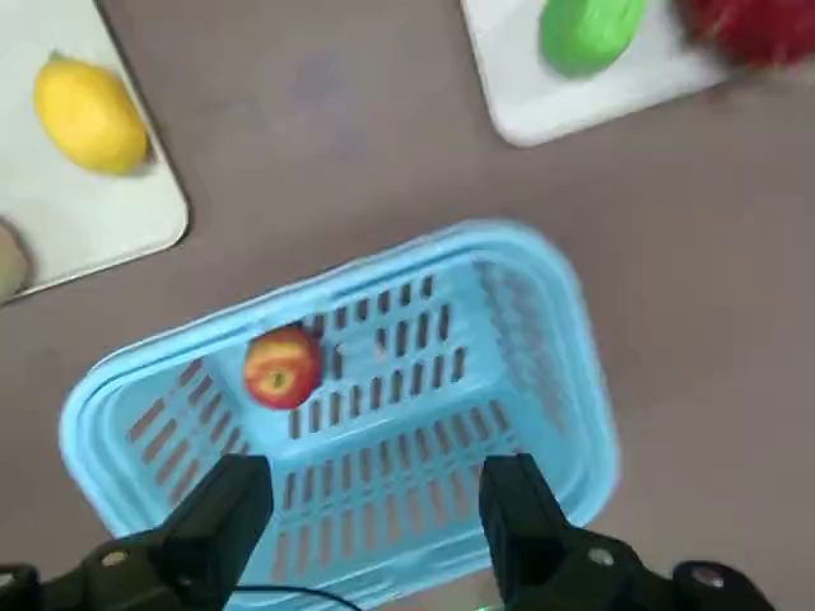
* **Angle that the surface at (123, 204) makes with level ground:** 1 deg
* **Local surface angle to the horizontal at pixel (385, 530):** 84 deg
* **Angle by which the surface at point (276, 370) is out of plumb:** 86 deg
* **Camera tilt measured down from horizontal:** 72 deg
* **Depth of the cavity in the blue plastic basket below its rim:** 178 millimetres
